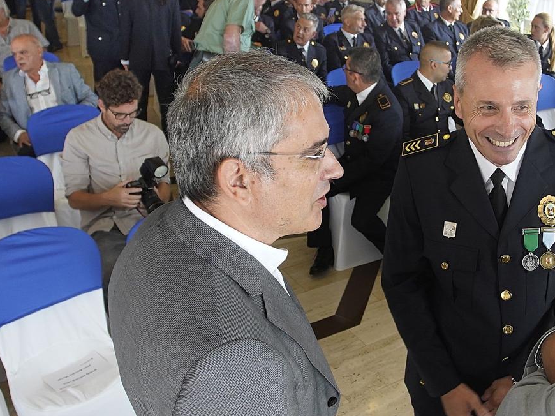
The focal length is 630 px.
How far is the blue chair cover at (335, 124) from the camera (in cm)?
496.9
